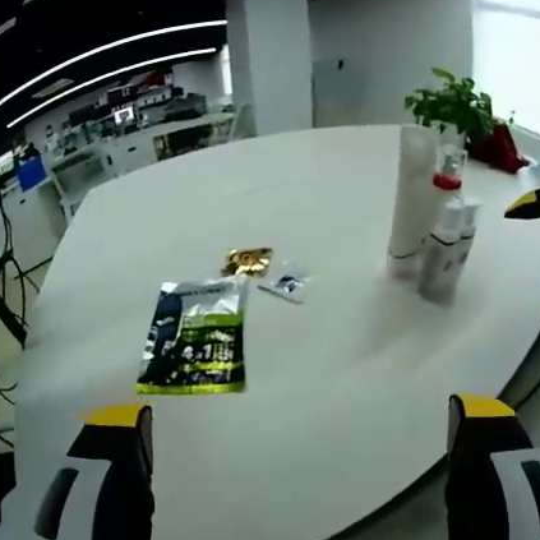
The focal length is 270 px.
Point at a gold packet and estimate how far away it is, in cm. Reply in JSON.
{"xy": [252, 263], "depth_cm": 37.1}
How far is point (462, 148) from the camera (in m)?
0.868
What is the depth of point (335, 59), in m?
2.602
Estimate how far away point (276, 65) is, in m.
2.229
